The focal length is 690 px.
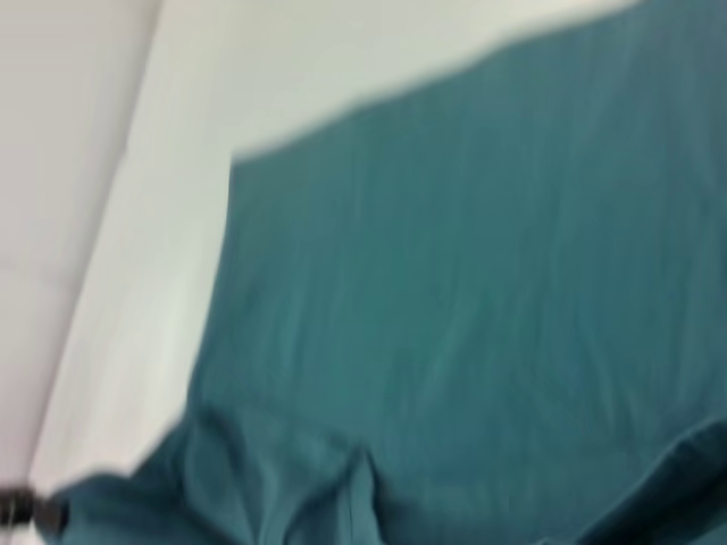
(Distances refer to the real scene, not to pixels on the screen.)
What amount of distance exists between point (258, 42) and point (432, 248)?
0.403 m

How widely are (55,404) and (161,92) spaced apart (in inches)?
16.74

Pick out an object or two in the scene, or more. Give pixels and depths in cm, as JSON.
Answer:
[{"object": "shirt", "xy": [477, 285], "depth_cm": 40.7}]

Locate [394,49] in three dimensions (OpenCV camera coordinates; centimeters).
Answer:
(1.9, -17.7, 54.3)

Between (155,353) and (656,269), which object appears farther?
(155,353)

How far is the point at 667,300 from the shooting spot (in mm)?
319

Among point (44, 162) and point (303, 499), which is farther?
point (44, 162)

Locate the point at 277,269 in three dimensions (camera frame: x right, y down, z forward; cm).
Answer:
(-7.8, -0.4, 57.3)

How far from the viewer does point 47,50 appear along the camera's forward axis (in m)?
0.919

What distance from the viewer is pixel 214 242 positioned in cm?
68.2

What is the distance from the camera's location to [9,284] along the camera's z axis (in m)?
0.887

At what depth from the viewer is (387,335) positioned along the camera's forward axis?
1.474ft

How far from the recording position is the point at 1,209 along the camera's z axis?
88.0cm

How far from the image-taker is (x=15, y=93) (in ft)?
2.928

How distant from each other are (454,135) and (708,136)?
174 mm

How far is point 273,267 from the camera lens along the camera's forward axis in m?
0.579

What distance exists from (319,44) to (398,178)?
0.210 meters

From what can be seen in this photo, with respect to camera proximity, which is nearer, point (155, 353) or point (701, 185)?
point (701, 185)
